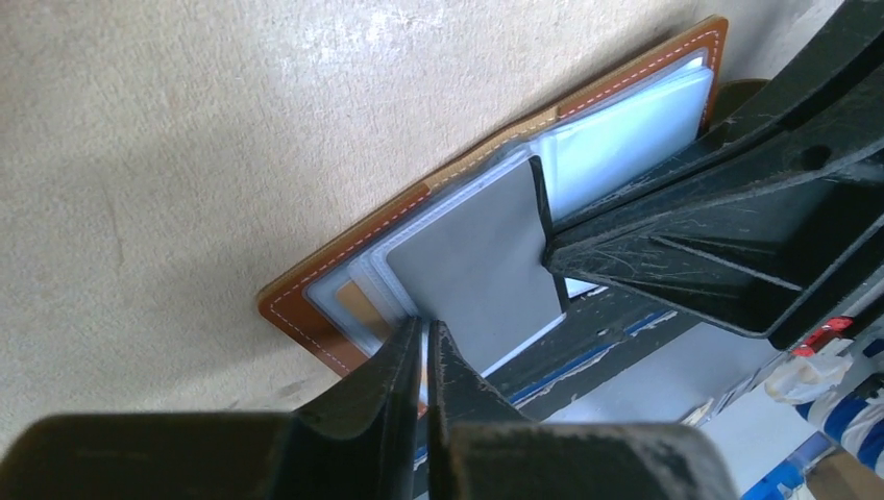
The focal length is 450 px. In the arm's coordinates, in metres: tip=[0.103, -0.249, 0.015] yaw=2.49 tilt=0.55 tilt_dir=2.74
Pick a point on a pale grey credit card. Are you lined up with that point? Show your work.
Pale grey credit card: at (474, 260)
Spot straight below the gripper: (409, 306)
Offset right in the image ~ 0.020 m
Offset up in the image ~ 0.018 m
Image right, in the arm's axes = (cos(yaw), sin(yaw)) = (cos(2.49), sin(2.49)) = (-0.795, 0.606)
Image up, in the arm's axes = (-sin(yaw), cos(yaw)) = (-0.606, -0.795)
Move = offset right * image right + offset up * image up = 0.020 * (-0.795, 0.606) + 0.018 * (-0.606, -0.795) = (-0.027, -0.002) m
Target = tip + move = (0.103, -0.249) + (-0.027, -0.002) = (0.076, -0.251) m
Distance to move = sqrt((-0.027)**2 + (-0.002)**2) = 0.027 m
Lined up (within 0.02 m)? 0.027 >= 0.02, so no
